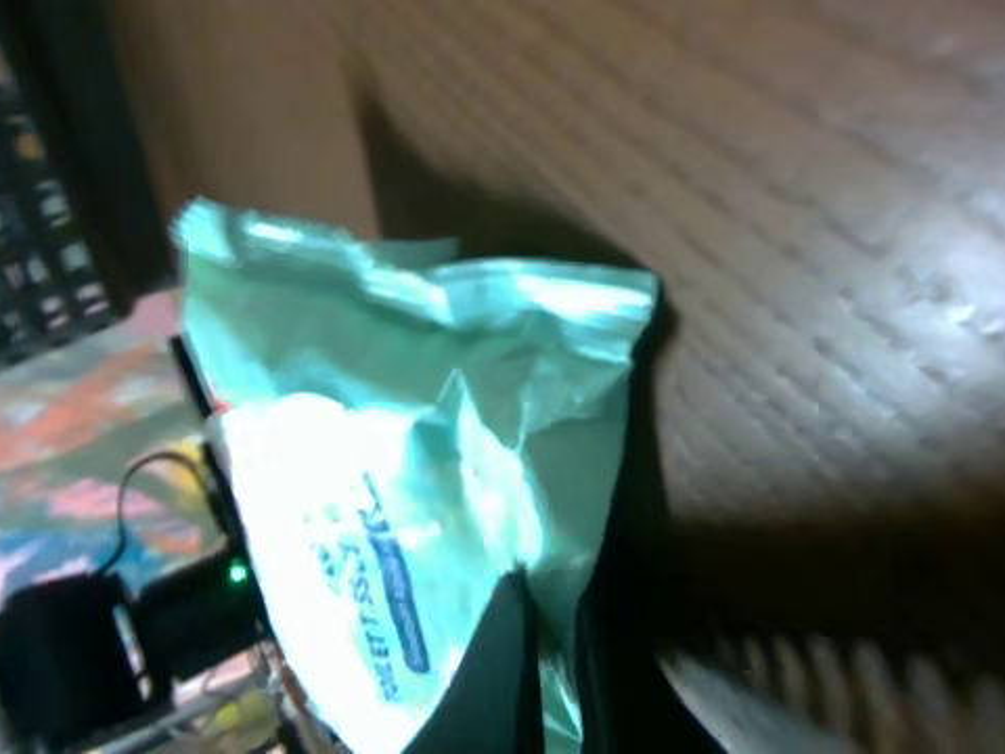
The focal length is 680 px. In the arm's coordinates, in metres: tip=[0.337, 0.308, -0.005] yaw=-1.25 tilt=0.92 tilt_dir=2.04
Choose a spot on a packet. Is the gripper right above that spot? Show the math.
Packet: pixel (407, 422)
Where the gripper would land: (596, 590)
Gap right in the image ~ -0.020 m
Gap up in the image ~ 0.027 m
Image right, in the arm's axes = (cos(yaw), sin(yaw)) = (cos(-1.25), sin(-1.25)) = (0.315, -0.949)
Image up, in the arm's axes = (-sin(yaw), cos(yaw)) = (0.949, 0.315)
Move = gap right * image right + gap up * image up = -0.020 * (0.315, -0.949) + 0.027 * (0.949, 0.315) = (0.019, 0.027) m
Target = tip + move = (0.337, 0.308) + (0.019, 0.027) = (0.356, 0.335) m
Distance to move = sqrt(0.019**2 + 0.027**2) = 0.033 m
Lined up (within 0.02 m)? 0.033 >= 0.02, so no
